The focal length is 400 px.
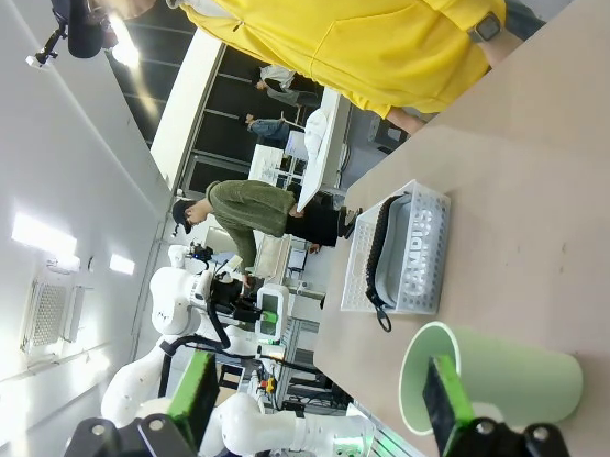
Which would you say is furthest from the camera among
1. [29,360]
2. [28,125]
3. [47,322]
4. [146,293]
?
[146,293]

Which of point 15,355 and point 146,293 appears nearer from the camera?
point 15,355

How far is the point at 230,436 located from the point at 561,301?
2.730ft

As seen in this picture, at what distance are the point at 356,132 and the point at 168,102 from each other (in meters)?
3.582

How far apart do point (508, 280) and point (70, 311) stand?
3.503 metres

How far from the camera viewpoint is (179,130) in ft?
18.659

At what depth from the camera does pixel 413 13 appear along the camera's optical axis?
1.971ft

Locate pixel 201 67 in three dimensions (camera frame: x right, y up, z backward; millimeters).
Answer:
(-1602, 2529, -5738)

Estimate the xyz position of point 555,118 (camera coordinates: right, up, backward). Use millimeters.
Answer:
(296, 132, -393)

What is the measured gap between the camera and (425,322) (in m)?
0.607

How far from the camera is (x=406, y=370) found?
31.3 cm

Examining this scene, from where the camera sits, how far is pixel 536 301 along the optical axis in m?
0.371

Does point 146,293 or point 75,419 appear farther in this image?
point 146,293

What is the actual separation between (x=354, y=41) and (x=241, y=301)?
0.648m

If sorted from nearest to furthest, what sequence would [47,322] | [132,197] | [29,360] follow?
[29,360], [47,322], [132,197]

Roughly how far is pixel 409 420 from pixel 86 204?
3.436 meters

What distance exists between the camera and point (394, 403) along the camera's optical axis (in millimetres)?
632

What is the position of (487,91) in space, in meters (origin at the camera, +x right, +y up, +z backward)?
(0.290, 0.219, -0.563)

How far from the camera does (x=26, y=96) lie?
185.8 cm

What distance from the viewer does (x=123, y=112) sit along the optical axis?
337.5cm

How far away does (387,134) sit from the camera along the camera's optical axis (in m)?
2.886

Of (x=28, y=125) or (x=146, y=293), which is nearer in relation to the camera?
(x=28, y=125)

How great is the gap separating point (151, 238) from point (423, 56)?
5211 millimetres
